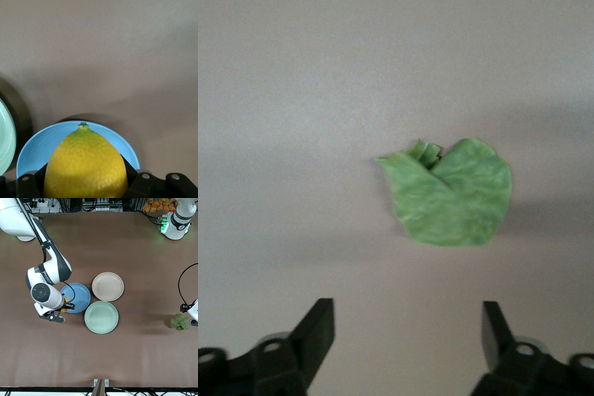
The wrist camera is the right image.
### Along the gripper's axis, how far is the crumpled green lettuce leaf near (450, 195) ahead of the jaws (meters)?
0.133 m

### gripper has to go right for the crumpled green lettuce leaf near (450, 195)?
yes

